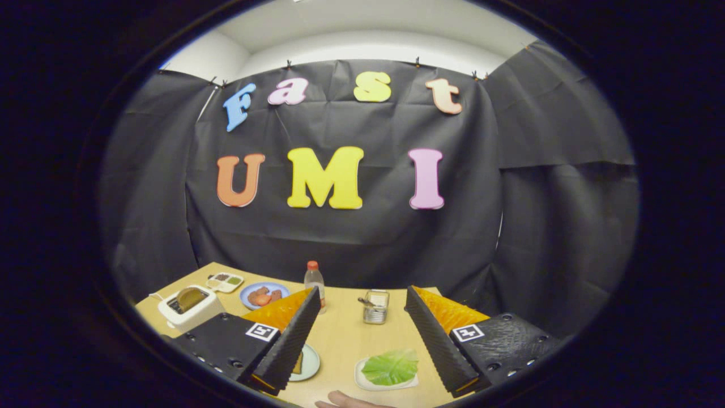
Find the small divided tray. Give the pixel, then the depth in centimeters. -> <224, 281>, 54cm
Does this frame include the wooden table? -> Yes
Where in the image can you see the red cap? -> <312, 265>
